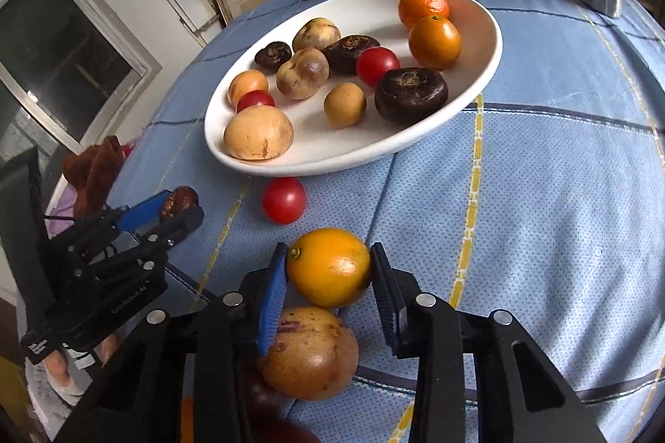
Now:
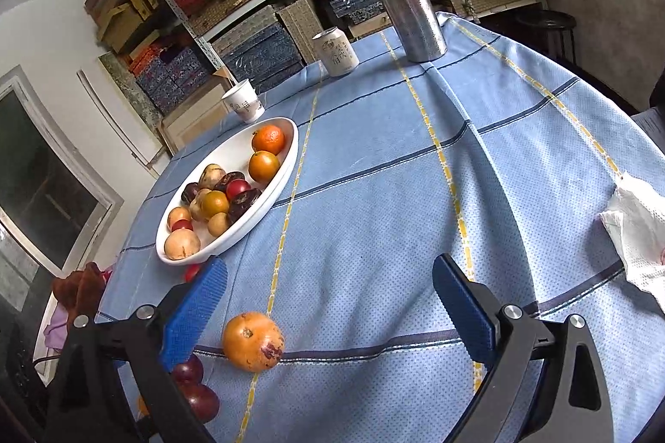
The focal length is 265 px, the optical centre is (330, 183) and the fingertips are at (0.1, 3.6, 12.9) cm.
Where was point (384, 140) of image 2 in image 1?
[596, 84]
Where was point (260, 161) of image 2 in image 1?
[439, 31]
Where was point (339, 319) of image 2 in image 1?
[568, 347]
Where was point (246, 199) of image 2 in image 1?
[421, 82]
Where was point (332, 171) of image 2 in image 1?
[539, 92]
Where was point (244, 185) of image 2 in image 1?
[391, 59]
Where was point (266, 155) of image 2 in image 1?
[446, 25]
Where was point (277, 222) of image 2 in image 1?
[460, 139]
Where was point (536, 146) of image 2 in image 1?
out of view
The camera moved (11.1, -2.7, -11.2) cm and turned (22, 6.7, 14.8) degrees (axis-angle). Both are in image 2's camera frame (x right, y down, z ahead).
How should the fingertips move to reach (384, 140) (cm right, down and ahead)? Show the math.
Same point in image 1: (596, 84)
Lens distortion: too large to triangulate
Depth ≈ 27.3 cm
Right of the camera ≈ 5.6 cm
Down from the camera ≈ -4.6 cm
Offset = (right, down, depth) − fingertips = (5.6, -4.6, 27.3) − (0.1, 3.6, 12.9) = (5.5, -8.2, 14.4) cm
Between the fingers? no
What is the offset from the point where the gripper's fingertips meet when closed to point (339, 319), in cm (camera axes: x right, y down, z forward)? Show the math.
Same point in image 1: (568, 347)
Lens distortion: too large to triangulate
Depth ≈ 16.1 cm
Right of the camera ≈ 0.6 cm
Down from the camera ≈ 9.1 cm
Offset = (right, down, depth) − fingertips = (0.6, 9.1, 16.1) − (0.1, 3.6, 12.9) = (0.5, 5.5, 3.2) cm
Between the fingers? no
